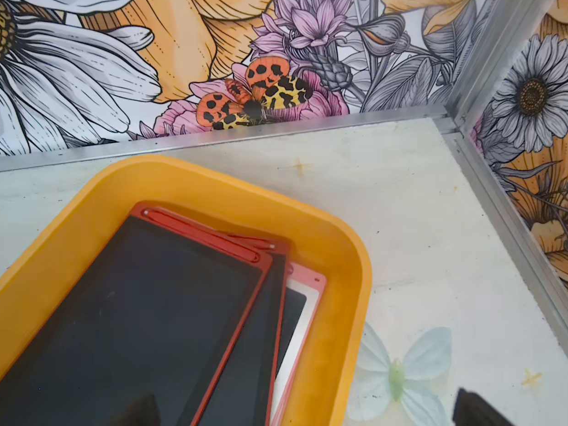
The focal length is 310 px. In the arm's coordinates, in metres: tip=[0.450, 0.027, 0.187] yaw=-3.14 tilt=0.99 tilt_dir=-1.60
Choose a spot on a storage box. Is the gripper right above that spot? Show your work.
Storage box: pixel (332, 347)
Spot straight below the gripper: (298, 416)
Gap right in the picture ≈ 0.025 m
Gap up in the picture ≈ 0.043 m
Picture right, in the arm's axes = (cos(yaw), sin(yaw)) = (cos(-3.14), sin(-3.14)) = (-1.000, -0.002)
Picture up, in the arm's axes = (-sin(yaw), cos(yaw)) = (0.002, -1.000)
Move = gap right * picture right + gap up * picture up = 0.025 * (-1.000, -0.002) + 0.043 * (0.002, -1.000) = (-0.025, -0.043) m
Goal = tip + move = (0.450, 0.027) + (-0.025, -0.043) = (0.425, -0.016) m
Length of the move = sqrt((-0.025)^2 + (-0.043)^2) = 0.050 m
Lined up (within 0.02 m)? 0.050 >= 0.02, so no
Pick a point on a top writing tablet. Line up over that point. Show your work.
Top writing tablet: pixel (123, 323)
Spot straight below the gripper: (298, 416)
Gap right in the picture ≈ -0.148 m
Gap up in the picture ≈ 0.061 m
Picture right, in the arm's axes = (cos(yaw), sin(yaw)) = (cos(-3.14), sin(-3.14)) = (-1.000, -0.002)
Picture up, in the arm's axes = (-sin(yaw), cos(yaw)) = (0.002, -1.000)
Move = gap right * picture right + gap up * picture up = -0.148 * (-1.000, -0.002) + 0.061 * (0.002, -1.000) = (0.148, -0.061) m
Goal = tip + move = (0.450, 0.027) + (0.148, -0.061) = (0.598, -0.034) m
Length of the move = sqrt(0.148^2 + (-0.061)^2) = 0.160 m
Lined up before moving (within 0.02 m)? 0.160 >= 0.02, so no
